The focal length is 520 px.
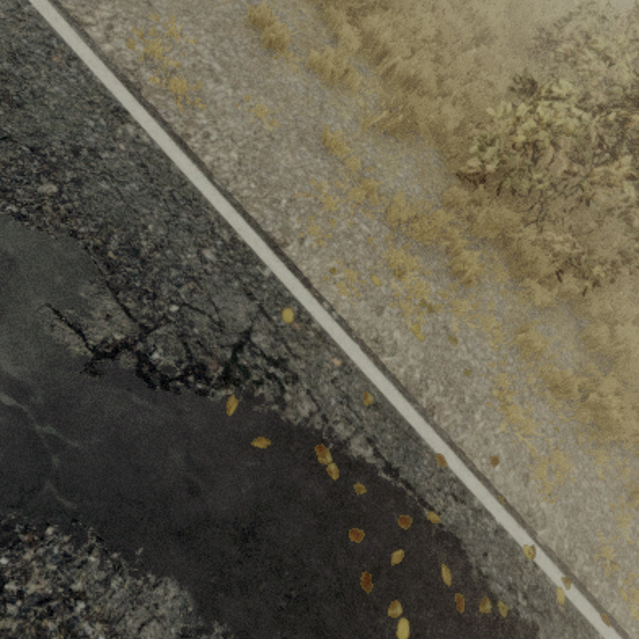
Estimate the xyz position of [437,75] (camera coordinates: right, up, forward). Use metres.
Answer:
(1.93, 3.99, 8.16)

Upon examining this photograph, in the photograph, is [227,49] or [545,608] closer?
[545,608]

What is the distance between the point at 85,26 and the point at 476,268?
16.5 feet

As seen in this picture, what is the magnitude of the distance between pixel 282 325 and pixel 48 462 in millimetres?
2126

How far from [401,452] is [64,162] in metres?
3.96

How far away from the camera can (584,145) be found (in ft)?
21.6

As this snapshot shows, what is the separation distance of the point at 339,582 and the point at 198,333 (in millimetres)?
2297

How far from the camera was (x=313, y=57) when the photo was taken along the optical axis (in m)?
6.44

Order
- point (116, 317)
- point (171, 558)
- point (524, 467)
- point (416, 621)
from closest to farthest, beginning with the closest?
point (171, 558) → point (116, 317) → point (416, 621) → point (524, 467)

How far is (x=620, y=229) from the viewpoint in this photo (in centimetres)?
825

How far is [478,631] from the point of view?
471 cm

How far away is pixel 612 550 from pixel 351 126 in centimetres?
586

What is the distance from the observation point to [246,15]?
6378 millimetres

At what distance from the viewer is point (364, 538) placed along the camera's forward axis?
177 inches

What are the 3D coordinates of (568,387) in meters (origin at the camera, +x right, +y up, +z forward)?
(3.12, -0.83, 6.46)

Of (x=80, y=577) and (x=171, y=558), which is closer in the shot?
(x=80, y=577)

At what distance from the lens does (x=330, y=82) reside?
6581 millimetres

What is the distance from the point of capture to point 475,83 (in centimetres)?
807

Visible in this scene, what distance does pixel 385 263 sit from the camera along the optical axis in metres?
6.00

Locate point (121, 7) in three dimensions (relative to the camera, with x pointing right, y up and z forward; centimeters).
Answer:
(-214, 339, 553)

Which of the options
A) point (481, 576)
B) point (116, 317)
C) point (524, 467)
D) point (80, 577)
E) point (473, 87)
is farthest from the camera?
point (473, 87)

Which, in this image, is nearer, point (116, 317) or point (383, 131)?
point (116, 317)

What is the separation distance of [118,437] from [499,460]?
3940 millimetres
